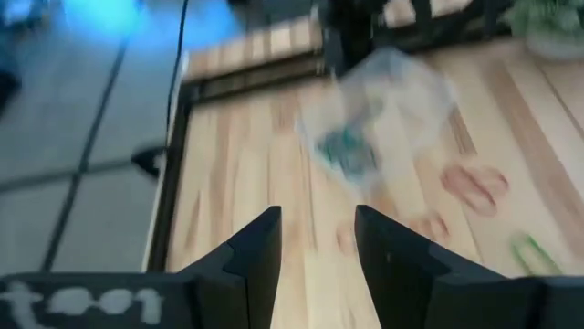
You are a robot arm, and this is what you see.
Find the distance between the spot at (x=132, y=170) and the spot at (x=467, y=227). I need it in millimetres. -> 1849 millimetres
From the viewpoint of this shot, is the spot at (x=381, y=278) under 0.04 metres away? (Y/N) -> N
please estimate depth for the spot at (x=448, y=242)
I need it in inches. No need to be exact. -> 15 inches
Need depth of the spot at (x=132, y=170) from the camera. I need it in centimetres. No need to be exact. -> 178 centimetres
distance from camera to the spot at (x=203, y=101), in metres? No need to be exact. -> 0.61 metres
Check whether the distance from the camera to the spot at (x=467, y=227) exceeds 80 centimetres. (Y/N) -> N
